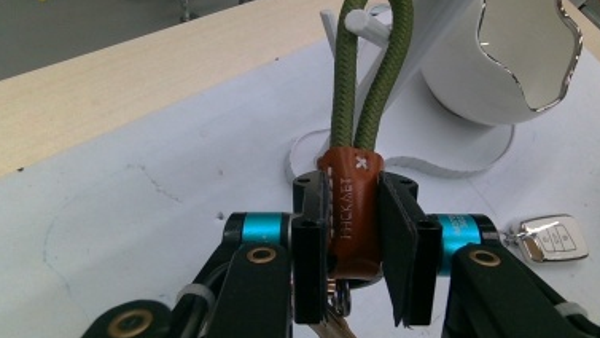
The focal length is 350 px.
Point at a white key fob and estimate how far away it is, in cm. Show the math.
Position in the image: (549, 239)
Edge pixels: (548, 216), (550, 260)
Size in the image = sqrt((550 - 548)**2 + (260 - 216)**2) = 44 px
Physical size ~ 3.8 cm
Distance from the camera = focal length * physical size / size in the image = 350 * 3.8 / 44 = 30.2 cm
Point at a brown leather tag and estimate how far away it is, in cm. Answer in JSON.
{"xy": [352, 165], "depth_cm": 11.3}
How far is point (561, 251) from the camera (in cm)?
28.6
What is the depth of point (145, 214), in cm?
22.1
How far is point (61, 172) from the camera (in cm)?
21.7
